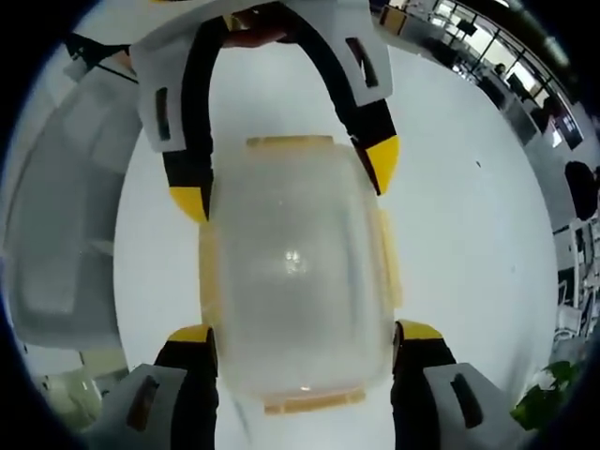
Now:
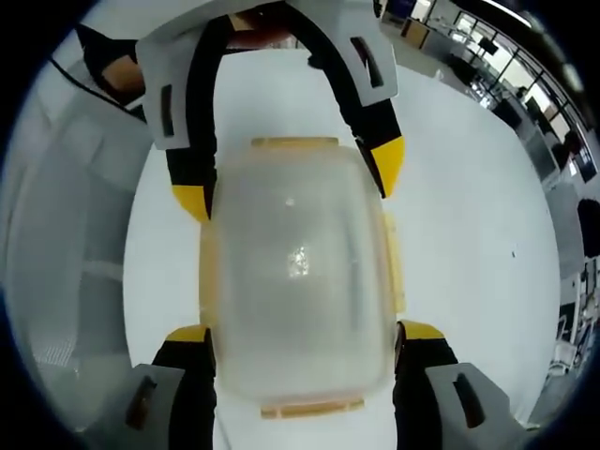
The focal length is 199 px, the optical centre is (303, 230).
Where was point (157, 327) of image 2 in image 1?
[145, 207]
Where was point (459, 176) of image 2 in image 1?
[405, 98]
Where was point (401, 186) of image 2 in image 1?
hidden
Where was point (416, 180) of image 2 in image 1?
hidden
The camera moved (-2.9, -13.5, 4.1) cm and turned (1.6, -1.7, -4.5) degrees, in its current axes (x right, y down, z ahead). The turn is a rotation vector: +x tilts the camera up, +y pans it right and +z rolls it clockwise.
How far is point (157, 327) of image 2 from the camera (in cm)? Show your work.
Match in image 1: (145, 207)
Lens distortion: too large to triangulate
Estimated depth ≈ 14.3 cm
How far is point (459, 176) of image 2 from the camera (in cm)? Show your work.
Match in image 1: (405, 98)
Lens distortion: too large to triangulate
Estimated depth ≈ 22.8 cm
